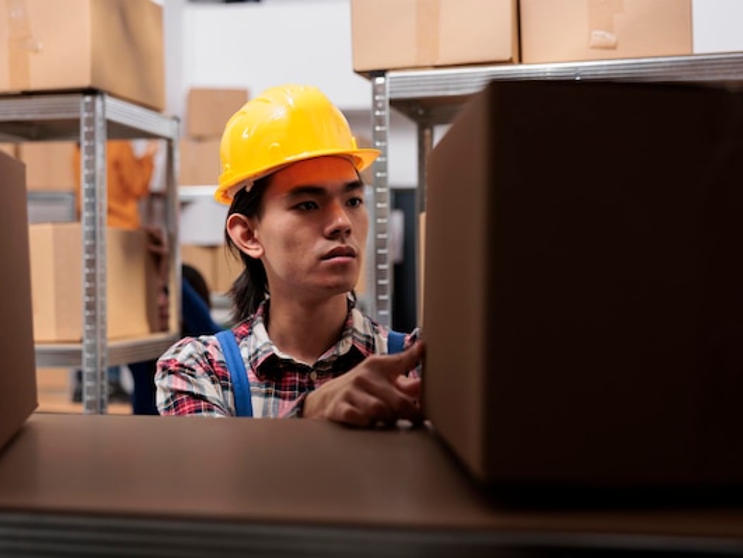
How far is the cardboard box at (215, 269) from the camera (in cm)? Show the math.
Edge pixels: (180, 245), (226, 292)
Real size ~ 35.3 cm
Size in the image = sqrt((226 - 180)**2 + (292 - 245)**2) = 66 px
Focal length ~ 890 px
Distance from the camera = focal length * real size / size in the image = 890 * 35.3 / 66 = 476.0 cm
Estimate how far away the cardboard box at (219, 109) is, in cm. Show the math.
Edge pixels: (186, 101), (247, 100)
Real size ~ 31.6 cm
Size in the image = sqrt((247 - 186)**2 + (101 - 100)**2) = 61 px
Distance from the camera = focal length * real size / size in the image = 890 * 31.6 / 61 = 461.0 cm
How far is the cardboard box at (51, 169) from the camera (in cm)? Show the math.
Edge pixels: (20, 153), (75, 153)
Real size ~ 25.9 cm
Size in the image = 75 - 20 = 55 px
Distance from the camera = focal length * real size / size in the image = 890 * 25.9 / 55 = 419.1 cm
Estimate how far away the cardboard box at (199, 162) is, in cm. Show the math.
Edge pixels: (199, 140), (199, 185)
Real size ~ 22.7 cm
Size in the image = 185 - 140 = 45 px
Distance from the camera = focal length * real size / size in the image = 890 * 22.7 / 45 = 449.0 cm
